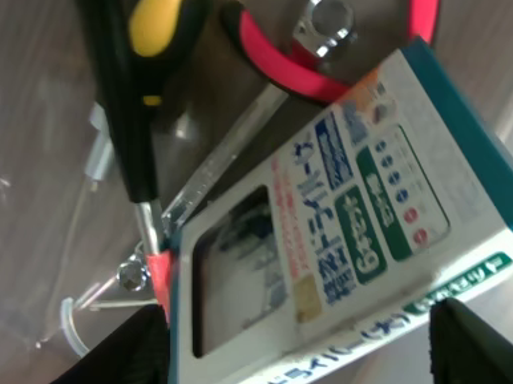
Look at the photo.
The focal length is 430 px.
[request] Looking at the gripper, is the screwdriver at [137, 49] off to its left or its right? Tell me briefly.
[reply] From what I can see, left.
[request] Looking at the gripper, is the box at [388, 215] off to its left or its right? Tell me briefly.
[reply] From what I can see, right.
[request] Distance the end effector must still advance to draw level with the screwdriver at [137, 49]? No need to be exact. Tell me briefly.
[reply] 93 millimeters forward.
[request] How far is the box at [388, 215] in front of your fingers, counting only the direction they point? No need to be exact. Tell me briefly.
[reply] Roughly 29 millimeters ahead of the tips.
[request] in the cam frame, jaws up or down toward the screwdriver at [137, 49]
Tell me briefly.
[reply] In the picture, up.
